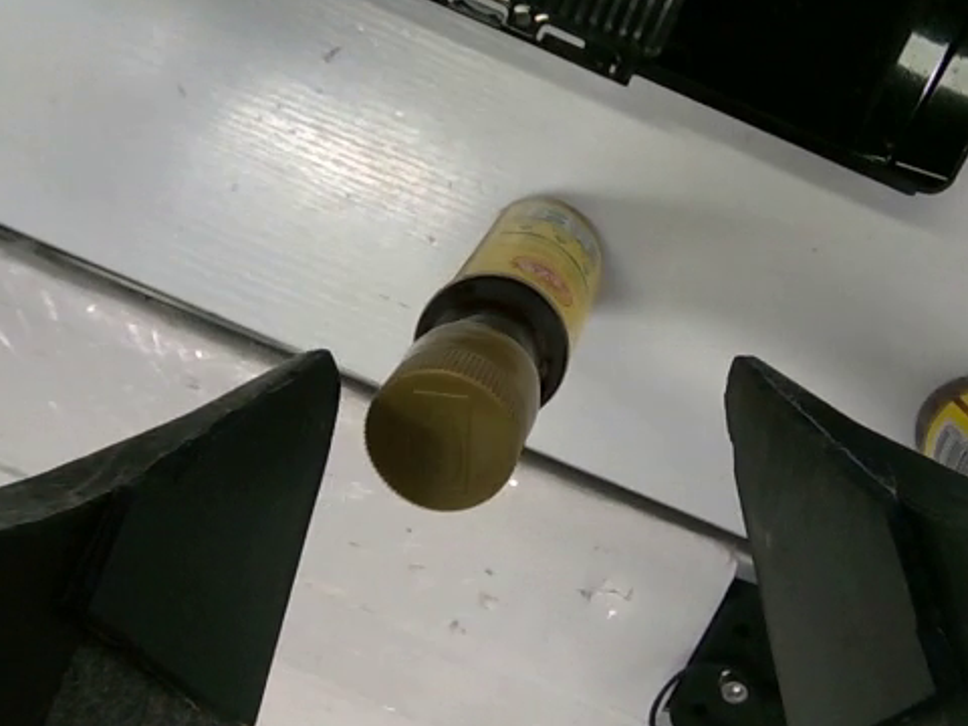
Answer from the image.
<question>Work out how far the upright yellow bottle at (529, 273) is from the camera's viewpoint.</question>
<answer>About 7.6 inches</answer>
